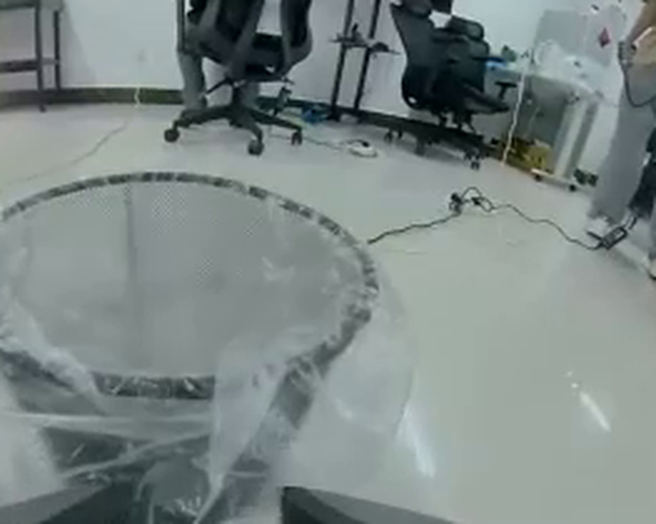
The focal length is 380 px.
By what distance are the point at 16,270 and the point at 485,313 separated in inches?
32.24

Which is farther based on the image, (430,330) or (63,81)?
(63,81)

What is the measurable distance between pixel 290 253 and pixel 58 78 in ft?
10.96

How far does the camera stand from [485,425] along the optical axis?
0.51 meters

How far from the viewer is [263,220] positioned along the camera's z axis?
28.2 cm

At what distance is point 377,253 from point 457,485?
58.8 centimetres

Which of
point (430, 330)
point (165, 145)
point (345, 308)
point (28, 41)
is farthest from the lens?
point (28, 41)

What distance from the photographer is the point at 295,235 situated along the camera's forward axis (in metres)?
0.27

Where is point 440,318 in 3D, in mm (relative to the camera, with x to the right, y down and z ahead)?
(216, 103, 735)

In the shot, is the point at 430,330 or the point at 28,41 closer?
the point at 430,330

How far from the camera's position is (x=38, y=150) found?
1269mm

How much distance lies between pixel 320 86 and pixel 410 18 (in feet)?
2.84

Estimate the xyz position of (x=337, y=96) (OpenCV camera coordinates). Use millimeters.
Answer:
(122, -1346, 3075)

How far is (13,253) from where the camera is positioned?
0.18 metres

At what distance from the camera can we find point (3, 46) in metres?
2.00

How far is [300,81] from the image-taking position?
299.8 centimetres

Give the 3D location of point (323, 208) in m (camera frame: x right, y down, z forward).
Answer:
(-0.012, -0.158, 1.134)

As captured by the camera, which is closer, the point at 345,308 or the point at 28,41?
the point at 345,308

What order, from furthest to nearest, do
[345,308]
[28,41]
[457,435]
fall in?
[28,41] → [457,435] → [345,308]

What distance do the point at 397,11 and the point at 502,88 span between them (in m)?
1.21

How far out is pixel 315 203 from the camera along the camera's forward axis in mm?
1158

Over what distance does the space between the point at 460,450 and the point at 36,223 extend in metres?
0.52

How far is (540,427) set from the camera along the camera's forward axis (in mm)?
536
